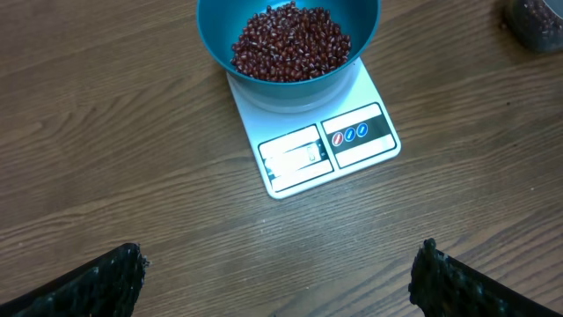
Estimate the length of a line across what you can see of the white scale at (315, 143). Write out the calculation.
Physical span ≈ 15.1 cm
Edge pixels: (249, 139), (377, 93)
Apparent span = sqrt((377 - 249)^2 + (139 - 93)^2) = 136 px
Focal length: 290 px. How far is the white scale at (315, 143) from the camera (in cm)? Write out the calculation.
Distance from the camera = focal length * physical span / apparent span = 290 * 15.1 / 136 = 32.2 cm
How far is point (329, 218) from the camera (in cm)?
30.5
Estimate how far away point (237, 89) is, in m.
0.320
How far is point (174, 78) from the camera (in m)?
0.364
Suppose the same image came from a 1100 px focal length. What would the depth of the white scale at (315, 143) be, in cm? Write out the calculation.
Distance from the camera = focal length * physical span / apparent span = 1100 * 15.1 / 136 = 122.1 cm
